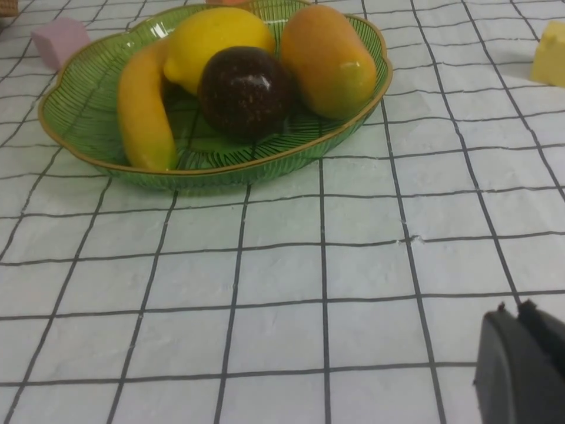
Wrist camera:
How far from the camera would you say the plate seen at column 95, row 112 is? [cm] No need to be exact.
42 cm
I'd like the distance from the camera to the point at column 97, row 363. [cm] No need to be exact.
26 cm
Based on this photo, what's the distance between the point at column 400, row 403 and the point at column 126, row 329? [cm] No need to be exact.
14 cm
